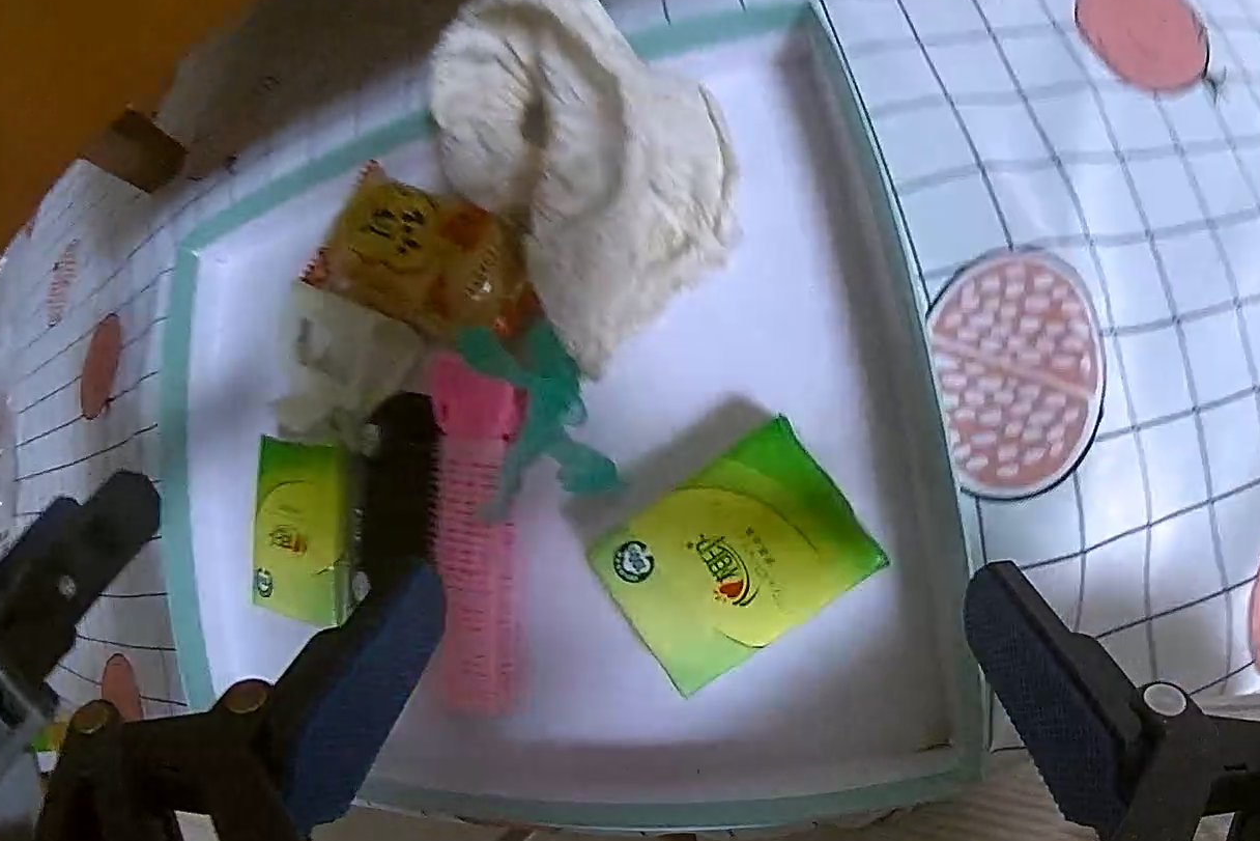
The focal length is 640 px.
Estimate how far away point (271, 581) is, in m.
0.18
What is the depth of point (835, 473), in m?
0.17
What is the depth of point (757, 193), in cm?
19.3
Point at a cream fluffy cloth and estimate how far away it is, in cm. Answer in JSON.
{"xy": [610, 152], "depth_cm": 14.4}
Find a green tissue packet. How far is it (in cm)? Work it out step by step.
Position in the image: (760, 541)
Opposite edges: (634, 629), (836, 487)
Size in the image = √((836 - 634)² + (629 - 487)²) = 247 px
True size ≈ 6.2 cm
Depth = focal length × true size / size in the image = 640 × 6.2 / 247 = 16.1 cm
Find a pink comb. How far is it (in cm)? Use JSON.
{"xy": [478, 411], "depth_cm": 16.8}
